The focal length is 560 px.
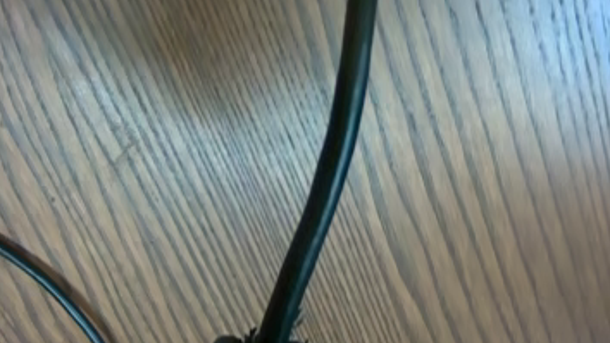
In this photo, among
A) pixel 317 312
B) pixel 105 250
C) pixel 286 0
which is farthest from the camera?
pixel 317 312

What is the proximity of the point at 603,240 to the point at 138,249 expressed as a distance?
21.3 cm

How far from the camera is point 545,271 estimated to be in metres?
0.27

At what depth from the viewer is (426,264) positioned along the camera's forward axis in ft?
0.85

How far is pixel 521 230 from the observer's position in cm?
25.9

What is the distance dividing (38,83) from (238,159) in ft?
0.27

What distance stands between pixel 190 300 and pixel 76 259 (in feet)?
0.17

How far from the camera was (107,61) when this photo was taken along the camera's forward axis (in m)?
0.21

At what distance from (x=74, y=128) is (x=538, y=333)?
9.28 inches

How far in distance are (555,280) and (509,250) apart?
0.03 m

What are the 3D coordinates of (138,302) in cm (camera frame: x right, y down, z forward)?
(-7.4, 5.8, 24.6)

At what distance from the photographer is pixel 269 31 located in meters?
0.21

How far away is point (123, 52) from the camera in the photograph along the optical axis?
209 millimetres

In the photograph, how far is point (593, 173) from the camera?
0.25 meters

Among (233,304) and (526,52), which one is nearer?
(526,52)

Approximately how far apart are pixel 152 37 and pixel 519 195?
17.1cm

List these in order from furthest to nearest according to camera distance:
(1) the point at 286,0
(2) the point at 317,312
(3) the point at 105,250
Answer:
(2) the point at 317,312, (3) the point at 105,250, (1) the point at 286,0

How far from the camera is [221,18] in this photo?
21.0 cm

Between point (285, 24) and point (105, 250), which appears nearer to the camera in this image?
point (285, 24)

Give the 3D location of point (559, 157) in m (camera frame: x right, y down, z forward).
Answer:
(0.110, -0.006, 0.249)

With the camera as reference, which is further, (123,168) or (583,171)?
(583,171)

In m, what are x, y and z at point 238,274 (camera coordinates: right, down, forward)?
(-0.030, 0.046, 0.248)

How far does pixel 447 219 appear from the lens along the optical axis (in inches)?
9.93
